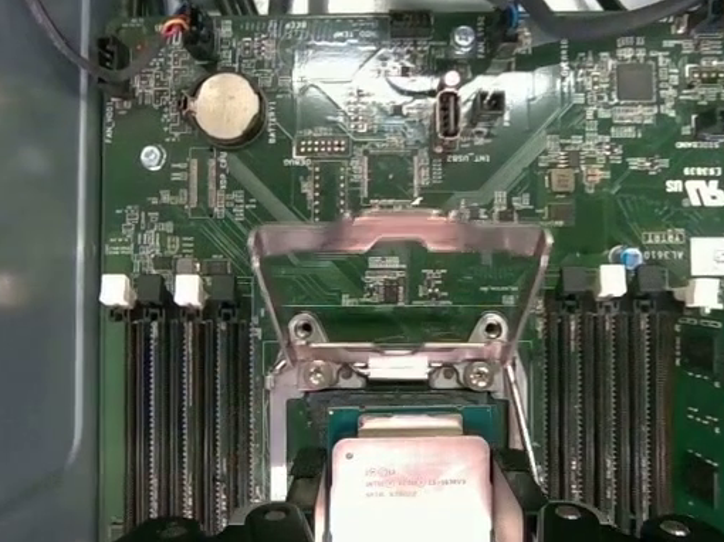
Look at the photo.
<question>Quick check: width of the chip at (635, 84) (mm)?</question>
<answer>11 mm</answer>
